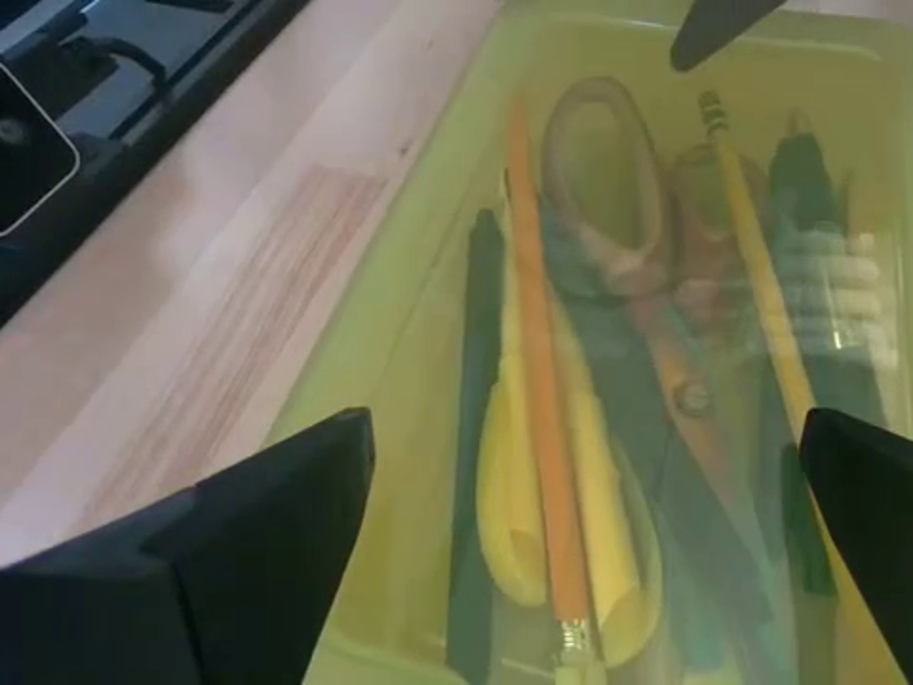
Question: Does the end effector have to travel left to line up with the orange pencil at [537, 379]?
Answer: yes

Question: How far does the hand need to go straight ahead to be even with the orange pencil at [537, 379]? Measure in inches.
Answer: 2.2

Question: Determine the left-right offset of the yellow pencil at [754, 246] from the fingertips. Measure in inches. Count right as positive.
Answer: +2.2

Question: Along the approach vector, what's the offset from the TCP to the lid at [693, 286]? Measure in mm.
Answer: 83

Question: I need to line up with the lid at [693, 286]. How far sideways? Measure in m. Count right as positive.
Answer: +0.036

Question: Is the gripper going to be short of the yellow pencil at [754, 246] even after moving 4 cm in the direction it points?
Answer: yes

